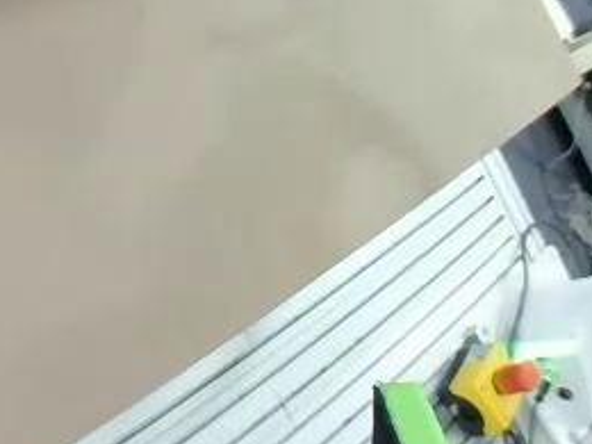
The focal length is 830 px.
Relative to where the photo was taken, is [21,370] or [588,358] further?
[588,358]

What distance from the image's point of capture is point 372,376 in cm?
87.4

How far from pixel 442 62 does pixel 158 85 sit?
374 millimetres

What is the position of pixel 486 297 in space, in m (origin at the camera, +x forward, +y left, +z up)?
(1.036, -0.243, -0.095)

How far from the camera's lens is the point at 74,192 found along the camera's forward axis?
0.55 meters

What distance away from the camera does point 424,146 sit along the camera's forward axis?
0.81 m

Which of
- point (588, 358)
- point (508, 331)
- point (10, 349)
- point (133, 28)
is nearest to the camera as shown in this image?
point (10, 349)

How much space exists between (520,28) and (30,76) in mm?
681

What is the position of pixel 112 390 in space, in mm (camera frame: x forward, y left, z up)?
(525, 117, -111)

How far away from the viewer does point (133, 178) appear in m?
0.58

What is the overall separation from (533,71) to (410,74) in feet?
0.84

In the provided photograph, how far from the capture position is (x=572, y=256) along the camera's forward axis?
2739 mm

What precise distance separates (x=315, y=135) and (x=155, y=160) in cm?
16.9

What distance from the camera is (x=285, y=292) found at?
643mm

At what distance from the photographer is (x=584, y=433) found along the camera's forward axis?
1.05 meters

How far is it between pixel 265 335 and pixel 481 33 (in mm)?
437

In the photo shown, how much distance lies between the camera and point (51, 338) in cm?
50.6

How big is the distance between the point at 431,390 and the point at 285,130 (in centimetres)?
39.1

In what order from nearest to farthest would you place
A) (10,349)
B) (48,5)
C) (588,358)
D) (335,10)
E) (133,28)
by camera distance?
(10,349) < (48,5) < (133,28) < (335,10) < (588,358)

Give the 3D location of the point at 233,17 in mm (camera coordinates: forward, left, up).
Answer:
(687, 50, 173)

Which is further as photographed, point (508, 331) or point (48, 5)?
point (508, 331)

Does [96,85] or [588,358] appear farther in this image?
[588,358]

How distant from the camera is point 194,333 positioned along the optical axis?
0.58 metres
